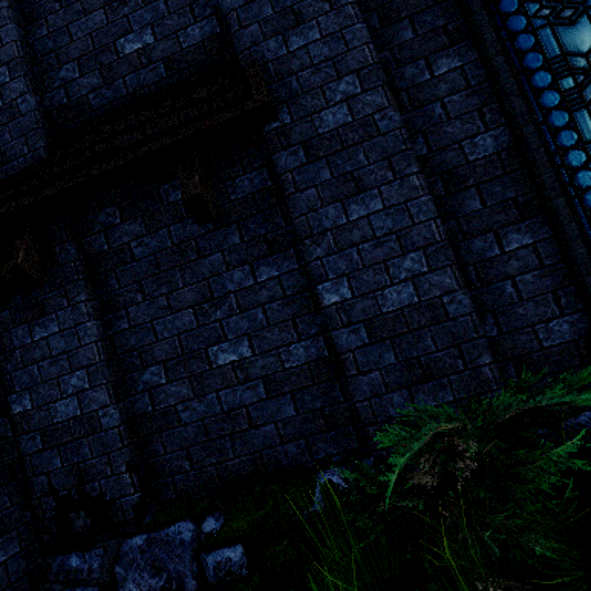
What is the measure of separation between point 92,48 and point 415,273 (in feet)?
11.9

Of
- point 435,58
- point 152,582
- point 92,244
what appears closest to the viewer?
point 152,582

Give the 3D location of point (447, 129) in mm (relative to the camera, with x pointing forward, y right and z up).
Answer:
(3968, 1188, 1309)

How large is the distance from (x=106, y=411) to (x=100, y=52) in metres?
3.29

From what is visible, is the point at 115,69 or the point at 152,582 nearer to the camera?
the point at 152,582

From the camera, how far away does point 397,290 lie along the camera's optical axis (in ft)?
12.2

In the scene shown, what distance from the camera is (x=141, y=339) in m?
4.20

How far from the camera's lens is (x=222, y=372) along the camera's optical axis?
13.4 feet

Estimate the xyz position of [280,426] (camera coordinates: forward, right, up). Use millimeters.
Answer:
(3976, -128, -1062)

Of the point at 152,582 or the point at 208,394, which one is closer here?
the point at 152,582

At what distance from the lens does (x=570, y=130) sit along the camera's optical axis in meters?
3.86

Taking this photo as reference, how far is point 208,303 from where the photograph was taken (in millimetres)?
4137

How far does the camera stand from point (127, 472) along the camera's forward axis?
3922mm

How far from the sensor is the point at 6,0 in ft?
14.6

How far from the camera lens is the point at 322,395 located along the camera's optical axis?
3949 mm

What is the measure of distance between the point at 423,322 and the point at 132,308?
244cm

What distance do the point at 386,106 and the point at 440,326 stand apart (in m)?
1.73

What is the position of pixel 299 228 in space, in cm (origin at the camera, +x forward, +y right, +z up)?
(388, 2, 53)

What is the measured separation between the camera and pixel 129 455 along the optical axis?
3.96m

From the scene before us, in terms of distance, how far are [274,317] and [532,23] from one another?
3049 millimetres

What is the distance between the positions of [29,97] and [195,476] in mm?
3718

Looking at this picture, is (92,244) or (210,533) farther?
(92,244)

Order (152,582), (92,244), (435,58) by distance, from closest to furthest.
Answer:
(152,582) → (435,58) → (92,244)
